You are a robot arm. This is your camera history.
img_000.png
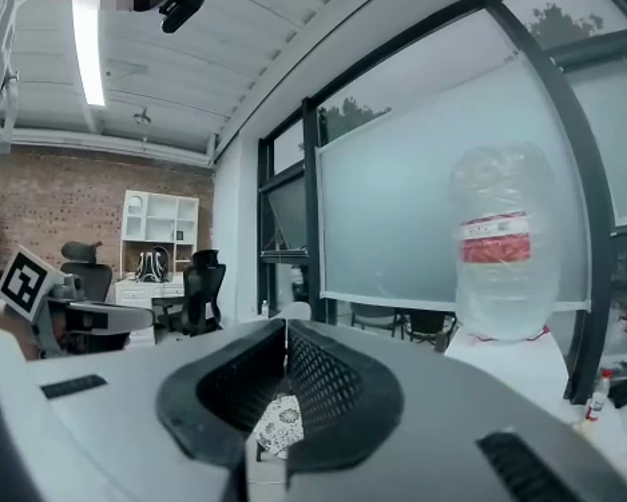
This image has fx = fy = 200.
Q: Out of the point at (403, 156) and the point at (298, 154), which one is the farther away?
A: The point at (298, 154), I'd say.
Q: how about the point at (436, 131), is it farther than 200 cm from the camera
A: Nope.
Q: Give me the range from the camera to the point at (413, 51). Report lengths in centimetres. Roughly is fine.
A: Depth: 92 cm.
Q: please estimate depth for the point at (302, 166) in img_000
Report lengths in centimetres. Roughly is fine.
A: Estimated at 168 cm.
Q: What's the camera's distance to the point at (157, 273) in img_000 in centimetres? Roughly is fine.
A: About 194 cm.
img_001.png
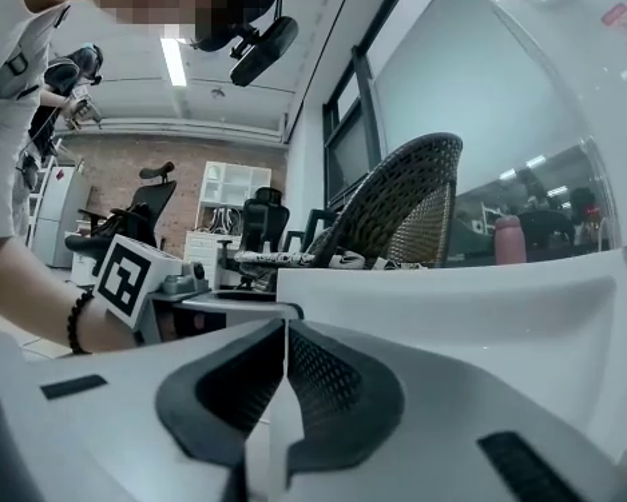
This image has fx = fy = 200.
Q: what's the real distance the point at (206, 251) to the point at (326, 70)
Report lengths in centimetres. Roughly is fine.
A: Around 258 cm.
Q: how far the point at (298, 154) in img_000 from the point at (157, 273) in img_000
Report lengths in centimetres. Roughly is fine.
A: They're about 209 cm apart.
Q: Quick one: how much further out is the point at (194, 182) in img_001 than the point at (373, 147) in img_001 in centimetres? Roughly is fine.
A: Just about 141 cm.
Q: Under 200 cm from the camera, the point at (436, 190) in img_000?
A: Yep.
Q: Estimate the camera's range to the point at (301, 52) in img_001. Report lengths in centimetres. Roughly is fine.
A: Roughly 172 cm.
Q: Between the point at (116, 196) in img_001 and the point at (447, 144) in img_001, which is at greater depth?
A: The point at (116, 196) in img_001 is the more distant one.
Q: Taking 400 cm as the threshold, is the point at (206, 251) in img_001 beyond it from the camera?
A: Nope.
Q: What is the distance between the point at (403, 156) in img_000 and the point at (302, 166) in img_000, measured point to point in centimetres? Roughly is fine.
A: Best guess: 89 cm.
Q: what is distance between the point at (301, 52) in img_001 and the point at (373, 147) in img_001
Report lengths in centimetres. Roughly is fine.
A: That's roughly 173 cm.
